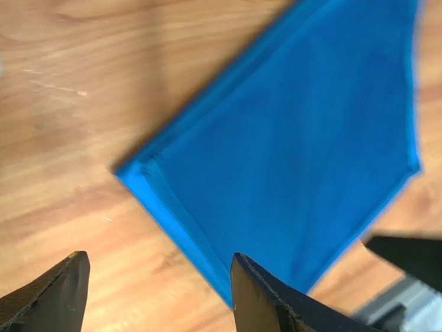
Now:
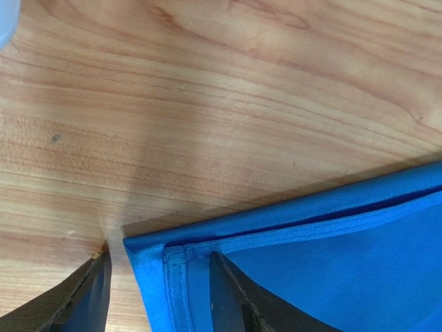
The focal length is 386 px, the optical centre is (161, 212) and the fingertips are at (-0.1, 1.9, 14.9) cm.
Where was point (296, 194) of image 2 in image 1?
[202, 86]
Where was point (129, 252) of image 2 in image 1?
[120, 179]
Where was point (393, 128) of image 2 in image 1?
[235, 13]
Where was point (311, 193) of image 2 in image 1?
[210, 82]
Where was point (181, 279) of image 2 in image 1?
[162, 181]
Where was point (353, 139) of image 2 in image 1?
[216, 32]
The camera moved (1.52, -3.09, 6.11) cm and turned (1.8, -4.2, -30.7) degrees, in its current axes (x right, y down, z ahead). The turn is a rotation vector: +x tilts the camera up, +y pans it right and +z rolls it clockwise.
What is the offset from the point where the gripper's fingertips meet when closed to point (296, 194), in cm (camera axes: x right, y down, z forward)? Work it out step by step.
Same point in image 1: (202, 86)
Lens distortion: small
Without the rotation = (202, 86) rotated by (-1.8, 4.2, 30.7) degrees = (285, 143)
Parallax in y = 143 - 194 = -51 px
Pixels from centre = 143 - 212 = -69 px
Depth = (focal length × move down - pixels from centre × move ahead) / parallax = (386 × (-3.09) - (-69) × 6.11) / (-51) = (-1192.74 - (-421.59)) / (-51) = -771.15 / (-51) = 15.1 cm
Right of the camera = (x - centre x) × depth / focal length = (296 - 161) × 15.1 / 386 = 5.3 cm
Down from the camera = (y - centre y) × depth / focal length = (194 - 212) × 15.1 / 386 = -0.7 cm
Offset = (right, down, depth) - fingertips = (5.3, -0.7, 15.1) - (-0.1, 1.9, 14.9) = (5.4, -2.6, 0.2) cm
If I closed now, would that point be between the fingertips? no
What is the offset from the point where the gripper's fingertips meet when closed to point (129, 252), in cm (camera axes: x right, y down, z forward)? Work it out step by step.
Same point in image 1: (120, 179)
Lens distortion: small
Without the rotation = (120, 179) rotated by (-1.8, 4.2, 30.7) degrees = (166, 182)
Parallax in y = 182 - 252 = -70 px
Pixels from centre = 182 - 212 = -30 px
Depth = (focal length × move down - pixels from centre × move ahead) / parallax = (386 × (-3.09) - (-30) × 6.11) / (-70) = (-1192.74 - (-183.3)) / (-70) = -1009.44 / (-70) = 14.4 cm
Right of the camera = (x - centre x) × depth / focal length = (129 - 161) × 14.4 / 386 = -1.2 cm
Down from the camera = (y - centre y) × depth / focal length = (252 - 212) × 14.4 / 386 = 1.5 cm
Offset = (right, down, depth) - fingertips = (-1.2, 1.5, 14.4) - (-0.1, 1.9, 14.9) = (-1.1, -0.4, -0.5) cm
If I closed now, would that point be between the fingertips? yes
